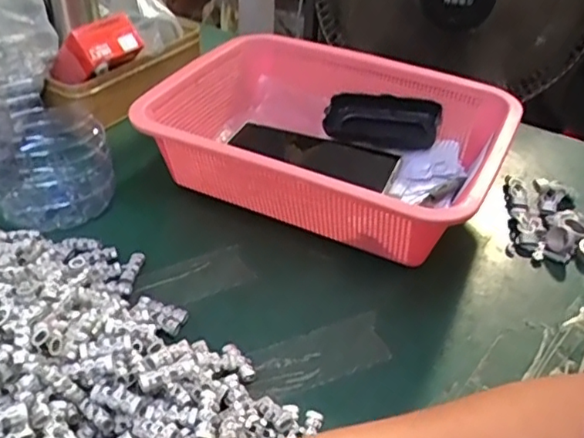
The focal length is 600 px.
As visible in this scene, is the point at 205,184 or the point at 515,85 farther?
the point at 515,85

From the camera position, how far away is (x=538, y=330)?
0.436 m

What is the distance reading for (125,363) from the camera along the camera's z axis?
35.9cm

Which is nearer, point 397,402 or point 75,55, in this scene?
point 397,402

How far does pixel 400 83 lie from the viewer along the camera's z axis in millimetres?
600

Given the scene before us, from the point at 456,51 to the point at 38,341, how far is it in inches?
27.08

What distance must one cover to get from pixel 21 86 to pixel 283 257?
298 mm

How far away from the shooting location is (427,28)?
2.708 feet

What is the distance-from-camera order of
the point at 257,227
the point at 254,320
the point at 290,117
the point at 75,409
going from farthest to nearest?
the point at 290,117
the point at 257,227
the point at 254,320
the point at 75,409

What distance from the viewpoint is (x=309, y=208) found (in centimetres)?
47.5

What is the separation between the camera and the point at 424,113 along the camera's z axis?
572mm

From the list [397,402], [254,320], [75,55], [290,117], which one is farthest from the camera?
[290,117]

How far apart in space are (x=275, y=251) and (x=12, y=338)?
22.0 centimetres

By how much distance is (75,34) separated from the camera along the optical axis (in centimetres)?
56.7

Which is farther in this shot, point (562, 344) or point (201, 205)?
point (201, 205)

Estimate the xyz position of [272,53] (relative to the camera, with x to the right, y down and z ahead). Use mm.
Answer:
(-20, -172, 620)

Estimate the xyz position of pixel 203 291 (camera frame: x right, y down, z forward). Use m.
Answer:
(-0.068, 0.055, 0.458)

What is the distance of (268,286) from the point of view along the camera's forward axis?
1.522 feet

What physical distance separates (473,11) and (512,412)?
1.887 feet

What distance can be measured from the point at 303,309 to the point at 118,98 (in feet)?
1.093

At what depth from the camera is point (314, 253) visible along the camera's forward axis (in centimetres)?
49.3

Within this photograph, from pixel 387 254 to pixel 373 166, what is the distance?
132 mm

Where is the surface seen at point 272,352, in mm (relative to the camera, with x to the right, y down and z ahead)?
(-13, 93, 415)
